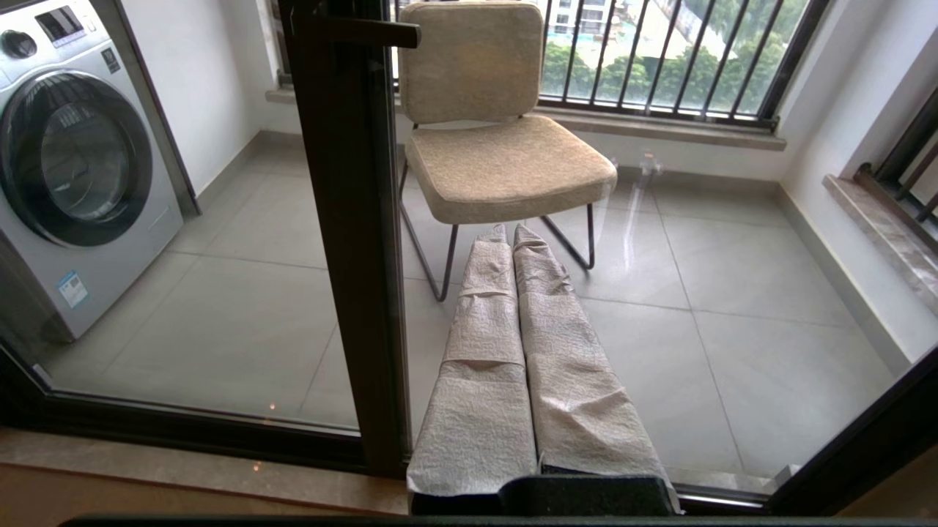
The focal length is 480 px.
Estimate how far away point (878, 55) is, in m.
1.673
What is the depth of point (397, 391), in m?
0.933
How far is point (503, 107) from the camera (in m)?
1.797
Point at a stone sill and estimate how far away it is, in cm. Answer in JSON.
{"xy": [910, 257], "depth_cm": 143.7}
